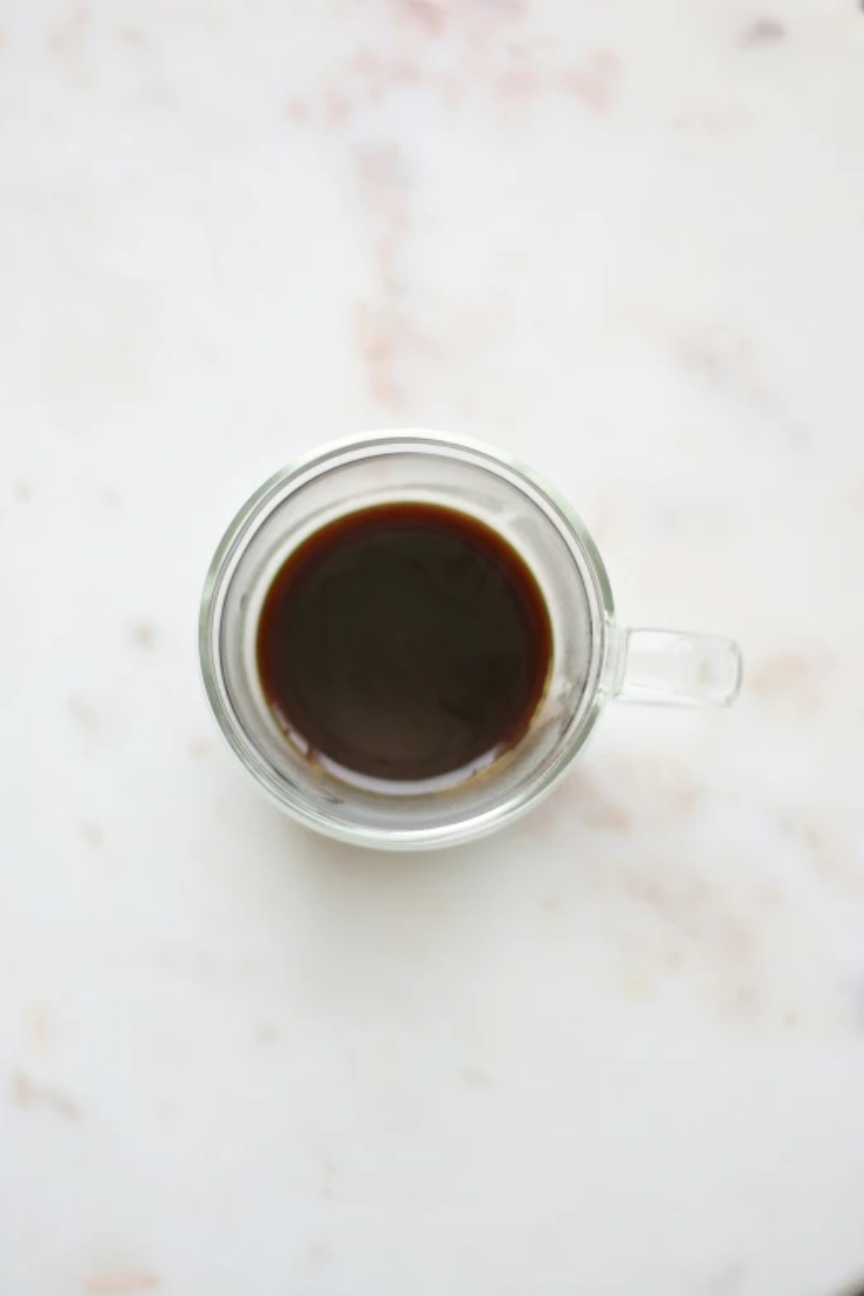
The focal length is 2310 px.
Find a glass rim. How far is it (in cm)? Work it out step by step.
Pixel: (259, 518)
Opposite edges: (341, 439), (451, 843)
Size in pixels = √((451 - 341)² + (843 - 439)²) = 419 px
True size ≈ 8.5 cm
Distance from the camera = focal length × true size / size in pixels = 2310 × 8.5 / 419 = 46.9 cm
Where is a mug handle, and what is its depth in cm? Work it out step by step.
Pixel: (677, 669)
Opposite edges: (616, 664), (742, 674)
Size in pixels = √((742 - 616)² + (674 - 664)²) = 126 px
True size ≈ 2.5 cm
Distance from the camera = focal length × true size / size in pixels = 2310 × 2.5 / 126 = 45.8 cm
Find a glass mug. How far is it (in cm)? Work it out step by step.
Pixel: (566, 600)
Opposite edges: (204, 604), (740, 679)
Size in pixels = √((740 - 204)² + (679 - 604)²) = 541 px
True size ≈ 11.1 cm
Distance from the camera = focal length × true size / size in pixels = 2310 × 11.1 / 541 = 47.4 cm
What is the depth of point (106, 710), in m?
0.488
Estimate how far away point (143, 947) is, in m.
0.486
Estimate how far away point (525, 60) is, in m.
0.491
